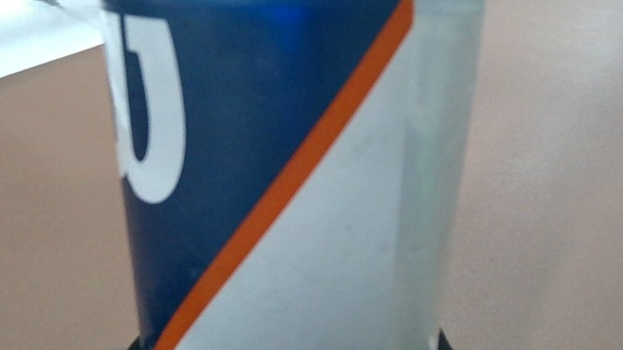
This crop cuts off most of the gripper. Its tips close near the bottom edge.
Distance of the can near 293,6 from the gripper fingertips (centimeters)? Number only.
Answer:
12.8
